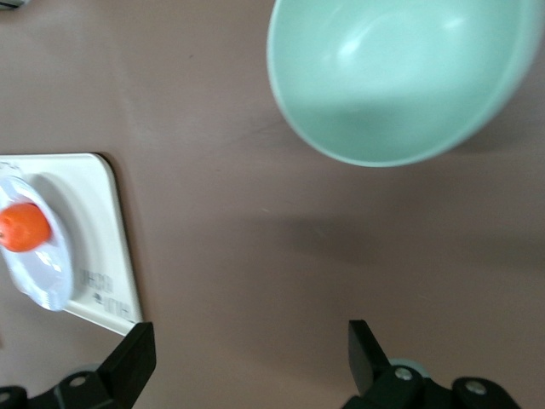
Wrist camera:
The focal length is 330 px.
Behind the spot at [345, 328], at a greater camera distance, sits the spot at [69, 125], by 14.1 centimeters.
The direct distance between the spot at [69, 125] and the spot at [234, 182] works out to 28.1 centimeters.
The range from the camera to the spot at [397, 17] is 21.3 centimeters.
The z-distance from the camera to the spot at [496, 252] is 22.7 centimeters.
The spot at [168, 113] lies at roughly 34.9 centimeters from the camera.
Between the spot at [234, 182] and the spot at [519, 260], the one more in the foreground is the spot at [519, 260].
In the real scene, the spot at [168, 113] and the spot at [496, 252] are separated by 32.2 centimeters, point to point.
